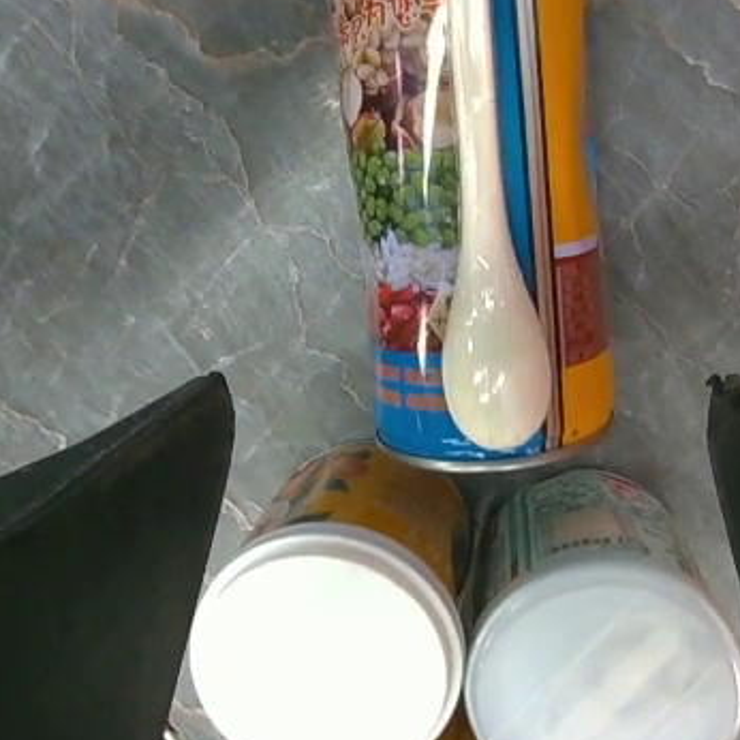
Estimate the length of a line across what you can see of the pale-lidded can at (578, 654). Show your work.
Real span ≈ 6.4 cm
Edges: (468, 712), (704, 590)
Apparent span = √((704 - 468)² + (712 - 590)²) = 266 px
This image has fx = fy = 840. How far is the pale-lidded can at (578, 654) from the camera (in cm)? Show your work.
Depth = focal length × real span / apparent span = 840 × 6.4 / 266 = 20.2 cm
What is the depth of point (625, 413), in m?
0.259
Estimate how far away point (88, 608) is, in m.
0.095
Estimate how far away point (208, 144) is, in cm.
25.0
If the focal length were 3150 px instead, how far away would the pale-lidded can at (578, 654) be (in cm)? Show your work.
Depth = focal length × real span / apparent span = 3150 × 6.4 / 266 = 75.8 cm
